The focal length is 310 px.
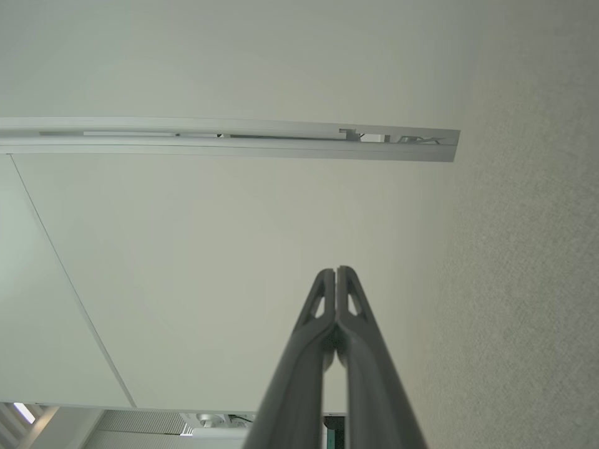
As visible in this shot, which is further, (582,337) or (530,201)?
(530,201)

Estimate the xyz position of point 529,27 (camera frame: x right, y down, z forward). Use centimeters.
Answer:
(16.8, -14.6, 21.3)

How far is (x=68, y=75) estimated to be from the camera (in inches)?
26.80

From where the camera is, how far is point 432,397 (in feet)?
1.143

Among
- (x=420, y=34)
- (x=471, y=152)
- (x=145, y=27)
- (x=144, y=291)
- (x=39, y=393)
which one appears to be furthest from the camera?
(x=39, y=393)

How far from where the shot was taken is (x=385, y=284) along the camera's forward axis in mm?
789

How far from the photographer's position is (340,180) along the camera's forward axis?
69.7 cm

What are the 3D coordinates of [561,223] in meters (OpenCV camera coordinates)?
(0.154, -0.001, 0.164)

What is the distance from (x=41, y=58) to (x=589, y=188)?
0.906m

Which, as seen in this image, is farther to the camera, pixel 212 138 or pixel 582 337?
pixel 212 138

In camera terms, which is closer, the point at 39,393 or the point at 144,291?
the point at 144,291

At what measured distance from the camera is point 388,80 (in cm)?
60.9

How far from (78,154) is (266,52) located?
1.552 ft

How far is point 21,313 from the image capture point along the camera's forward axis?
93.6cm

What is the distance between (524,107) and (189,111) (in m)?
0.639

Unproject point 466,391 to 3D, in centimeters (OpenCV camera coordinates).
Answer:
(15.6, 15.7, 26.0)

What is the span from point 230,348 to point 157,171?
0.536 metres

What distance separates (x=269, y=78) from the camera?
0.644 metres

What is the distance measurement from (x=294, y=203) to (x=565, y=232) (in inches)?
23.55

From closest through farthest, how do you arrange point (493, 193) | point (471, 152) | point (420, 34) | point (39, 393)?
point (493, 193) → point (471, 152) → point (420, 34) → point (39, 393)

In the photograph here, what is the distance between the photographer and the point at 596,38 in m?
0.148

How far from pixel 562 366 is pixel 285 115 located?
63.0 centimetres

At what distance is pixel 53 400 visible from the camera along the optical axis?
1077mm
